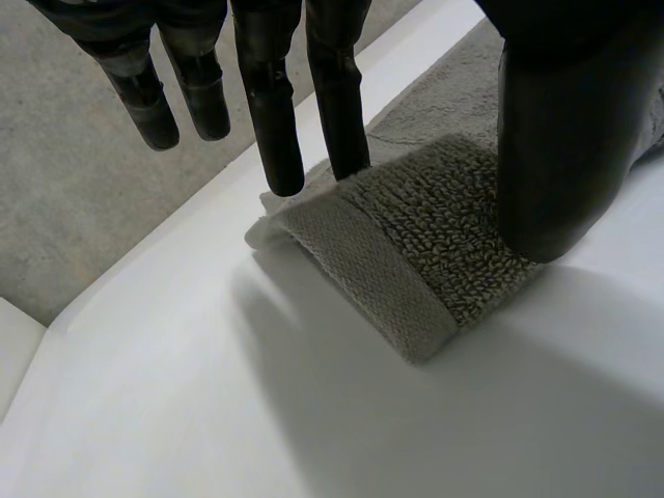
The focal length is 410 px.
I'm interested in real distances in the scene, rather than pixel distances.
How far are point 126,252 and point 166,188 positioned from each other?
111 millimetres

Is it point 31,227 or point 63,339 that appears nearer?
point 63,339

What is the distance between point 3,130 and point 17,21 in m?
0.129

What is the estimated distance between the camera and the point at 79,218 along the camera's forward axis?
0.556m

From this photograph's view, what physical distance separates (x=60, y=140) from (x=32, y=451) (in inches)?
16.03

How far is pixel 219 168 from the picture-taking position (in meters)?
0.618

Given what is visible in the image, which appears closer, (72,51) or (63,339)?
(63,339)

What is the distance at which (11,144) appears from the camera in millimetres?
506

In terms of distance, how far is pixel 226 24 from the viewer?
57.3cm

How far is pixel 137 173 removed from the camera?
1.882 feet

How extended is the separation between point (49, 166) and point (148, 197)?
0.409 ft

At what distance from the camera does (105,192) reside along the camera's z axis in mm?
562

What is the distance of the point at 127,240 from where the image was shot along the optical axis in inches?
23.13

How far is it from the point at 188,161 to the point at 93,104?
136 mm

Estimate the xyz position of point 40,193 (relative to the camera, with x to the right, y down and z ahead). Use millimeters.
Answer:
(-385, -78, 532)

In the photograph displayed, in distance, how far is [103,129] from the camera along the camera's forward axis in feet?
1.781

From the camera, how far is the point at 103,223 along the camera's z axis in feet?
1.871

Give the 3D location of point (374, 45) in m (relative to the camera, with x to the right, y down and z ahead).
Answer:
(0.065, -0.330, 0.644)

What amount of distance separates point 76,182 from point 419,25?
1.693 feet

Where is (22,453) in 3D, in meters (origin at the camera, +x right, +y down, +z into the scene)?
(-0.217, 0.141, 0.283)

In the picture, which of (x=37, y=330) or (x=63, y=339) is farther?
(x=37, y=330)
